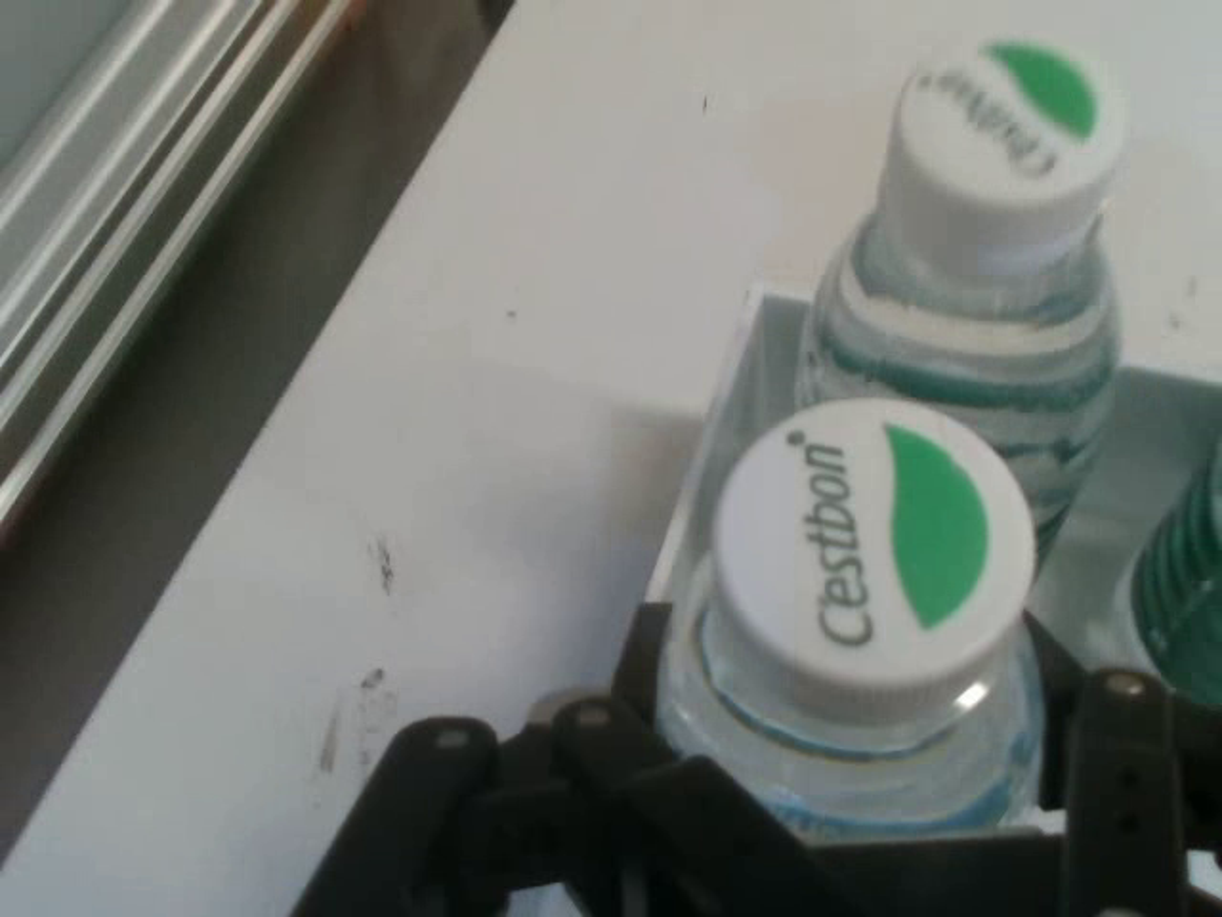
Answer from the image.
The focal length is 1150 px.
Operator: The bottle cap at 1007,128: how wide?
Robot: 3.0 cm
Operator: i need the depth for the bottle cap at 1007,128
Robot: 16.3 cm
